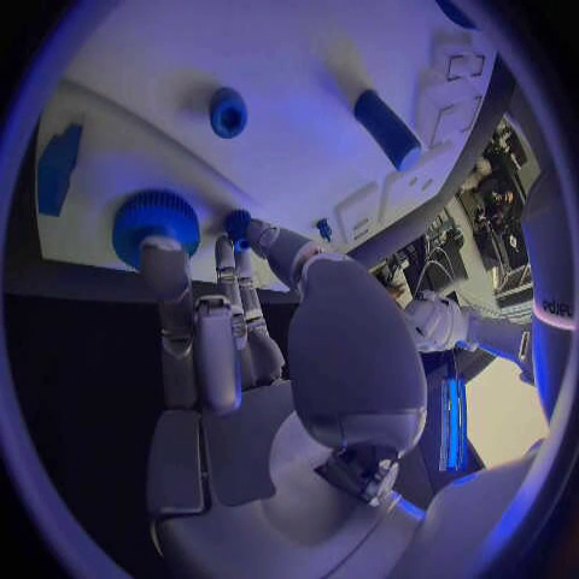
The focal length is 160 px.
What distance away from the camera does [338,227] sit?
0.205m

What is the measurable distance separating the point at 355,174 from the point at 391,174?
0.185ft

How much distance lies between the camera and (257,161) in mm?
84

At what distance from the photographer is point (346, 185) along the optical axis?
0.445ft

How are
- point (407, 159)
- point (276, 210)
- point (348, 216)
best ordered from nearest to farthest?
point (407, 159)
point (276, 210)
point (348, 216)

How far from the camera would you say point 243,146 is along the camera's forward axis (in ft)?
0.234

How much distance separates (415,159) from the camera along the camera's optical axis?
52mm

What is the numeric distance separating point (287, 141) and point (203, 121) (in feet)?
0.157

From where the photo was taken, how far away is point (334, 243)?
0.245 metres

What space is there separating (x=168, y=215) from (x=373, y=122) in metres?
0.116

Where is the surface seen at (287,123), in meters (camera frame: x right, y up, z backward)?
(0.001, 0.069, -0.067)

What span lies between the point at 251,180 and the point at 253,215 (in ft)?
0.108

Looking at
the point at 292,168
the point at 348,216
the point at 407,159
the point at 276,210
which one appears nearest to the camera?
the point at 407,159

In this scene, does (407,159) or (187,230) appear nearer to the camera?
(407,159)

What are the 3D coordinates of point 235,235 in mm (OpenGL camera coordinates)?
(-37, 32, -116)

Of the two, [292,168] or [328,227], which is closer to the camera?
[292,168]

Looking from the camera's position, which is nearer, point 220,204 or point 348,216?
point 220,204

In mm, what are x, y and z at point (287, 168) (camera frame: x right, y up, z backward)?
(2, 65, -97)

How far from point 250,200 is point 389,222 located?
10.52 inches

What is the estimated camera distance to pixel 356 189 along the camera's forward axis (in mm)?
147

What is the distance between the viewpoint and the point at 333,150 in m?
0.092

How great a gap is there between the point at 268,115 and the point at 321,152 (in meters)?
0.045

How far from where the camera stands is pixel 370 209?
17.9cm
